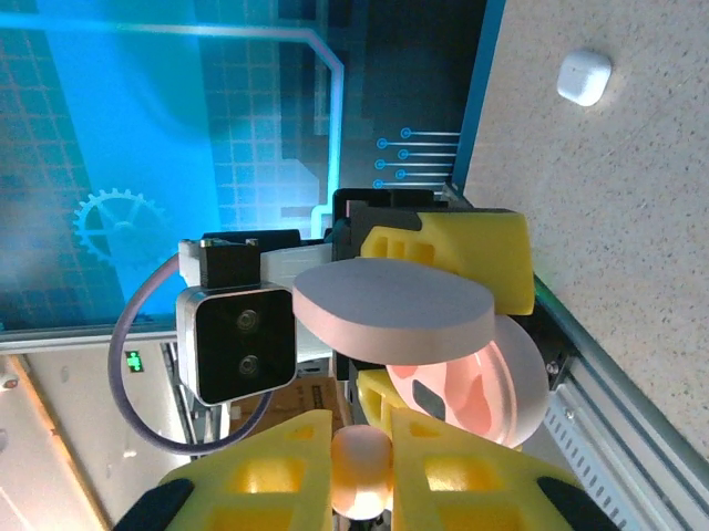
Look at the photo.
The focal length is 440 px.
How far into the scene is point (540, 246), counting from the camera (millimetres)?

520 millimetres

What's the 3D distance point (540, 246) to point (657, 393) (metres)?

0.208 metres

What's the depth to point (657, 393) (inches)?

14.4 inches

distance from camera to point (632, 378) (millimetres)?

392 millimetres

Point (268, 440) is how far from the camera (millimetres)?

74 millimetres

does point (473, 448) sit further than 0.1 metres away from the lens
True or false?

false

